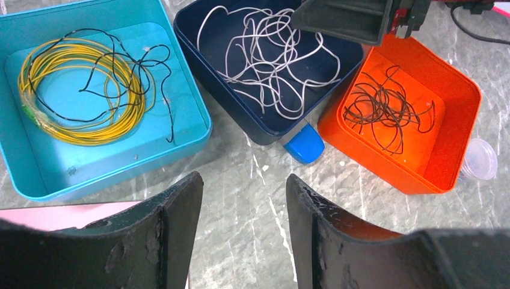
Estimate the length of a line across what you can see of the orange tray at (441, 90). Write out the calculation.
Actual span: about 19.6 cm
Opposite edges: (373, 172), (447, 63)
Span in pixels = sqrt((447 - 373)^2 + (172 - 63)^2) = 132 px
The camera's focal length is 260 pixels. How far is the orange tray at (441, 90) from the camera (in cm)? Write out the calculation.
Distance from the camera = focal length * actual span / span in pixels = 260 * 19.6 / 132 = 38.6 cm
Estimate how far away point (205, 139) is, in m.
0.28
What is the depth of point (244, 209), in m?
0.32
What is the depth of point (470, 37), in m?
0.48
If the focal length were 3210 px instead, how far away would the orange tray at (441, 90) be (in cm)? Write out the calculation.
Distance from the camera = focal length * actual span / span in pixels = 3210 * 19.6 / 132 = 476.6 cm
